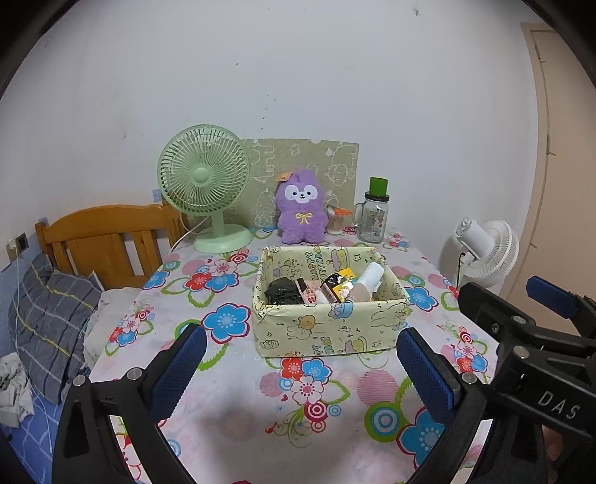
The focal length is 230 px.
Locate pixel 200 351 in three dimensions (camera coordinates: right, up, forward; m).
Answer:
(-0.050, -0.046, 0.101)

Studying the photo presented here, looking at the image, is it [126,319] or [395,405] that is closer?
[395,405]

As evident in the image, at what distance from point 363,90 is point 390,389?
2.510 ft

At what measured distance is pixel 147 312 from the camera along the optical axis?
350 millimetres

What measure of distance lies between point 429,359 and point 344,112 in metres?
0.715

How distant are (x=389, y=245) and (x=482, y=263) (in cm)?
41.8

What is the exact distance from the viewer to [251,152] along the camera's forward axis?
627mm

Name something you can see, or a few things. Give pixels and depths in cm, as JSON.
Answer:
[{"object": "yellow fabric box", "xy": [327, 331], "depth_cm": 26.7}]

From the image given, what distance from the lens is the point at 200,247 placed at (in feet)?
1.896

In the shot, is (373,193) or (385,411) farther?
(373,193)

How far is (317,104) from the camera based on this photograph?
0.571m

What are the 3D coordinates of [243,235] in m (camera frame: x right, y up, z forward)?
(-0.158, 0.069, 0.624)

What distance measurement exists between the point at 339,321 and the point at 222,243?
0.422m

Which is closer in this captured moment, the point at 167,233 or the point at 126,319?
the point at 126,319

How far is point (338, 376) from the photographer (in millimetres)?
271

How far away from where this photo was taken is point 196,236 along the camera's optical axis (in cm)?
60.8

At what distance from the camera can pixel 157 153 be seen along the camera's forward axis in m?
0.574

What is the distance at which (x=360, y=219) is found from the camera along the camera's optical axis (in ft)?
2.172
